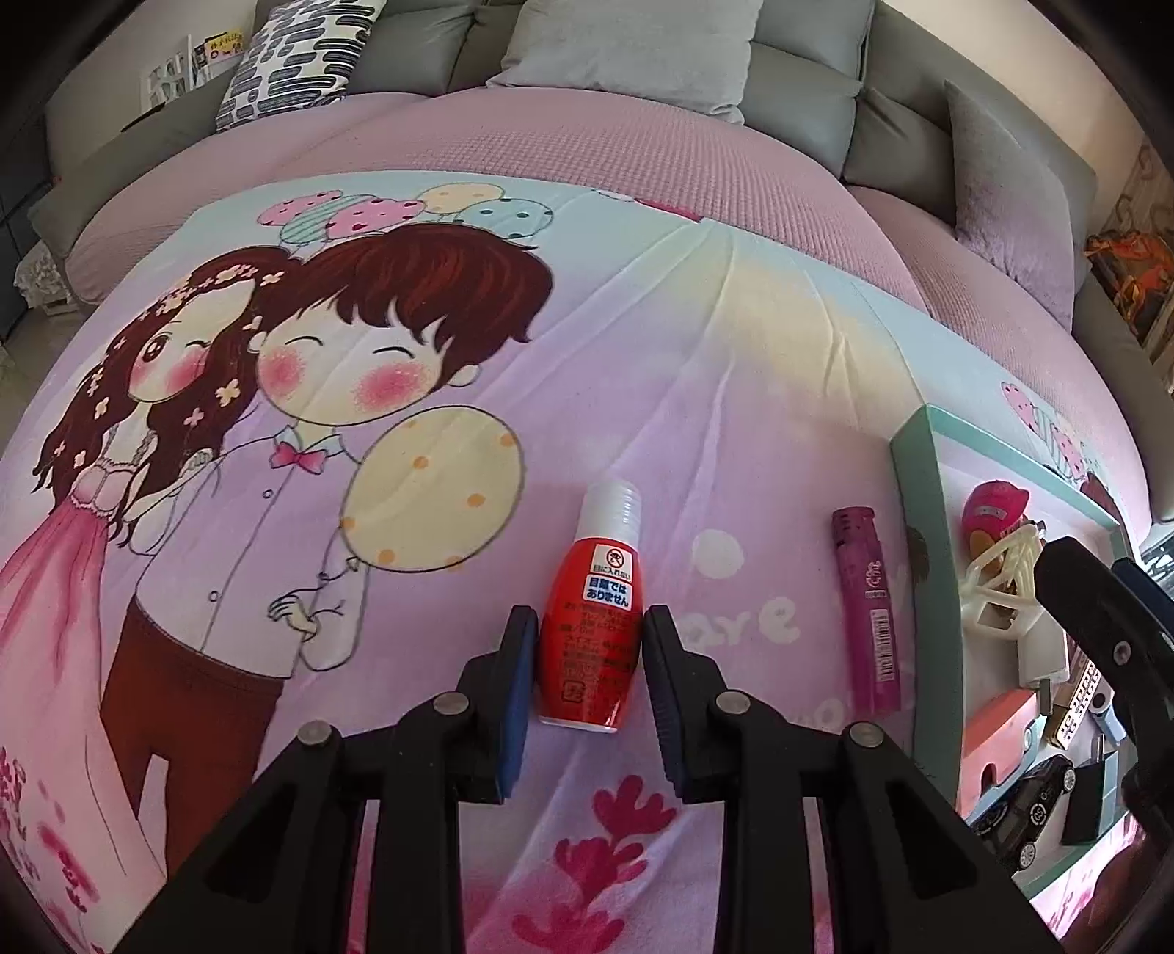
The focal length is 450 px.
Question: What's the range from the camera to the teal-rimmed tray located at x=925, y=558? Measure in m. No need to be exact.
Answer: roughly 0.14m

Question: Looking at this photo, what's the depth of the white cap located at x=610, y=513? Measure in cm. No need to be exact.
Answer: roughly 14cm

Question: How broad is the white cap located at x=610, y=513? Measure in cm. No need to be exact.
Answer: roughly 2cm

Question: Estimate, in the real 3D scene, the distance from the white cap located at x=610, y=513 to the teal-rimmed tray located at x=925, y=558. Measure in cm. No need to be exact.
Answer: roughly 13cm

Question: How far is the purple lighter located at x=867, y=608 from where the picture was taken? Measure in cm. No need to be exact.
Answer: roughly 14cm

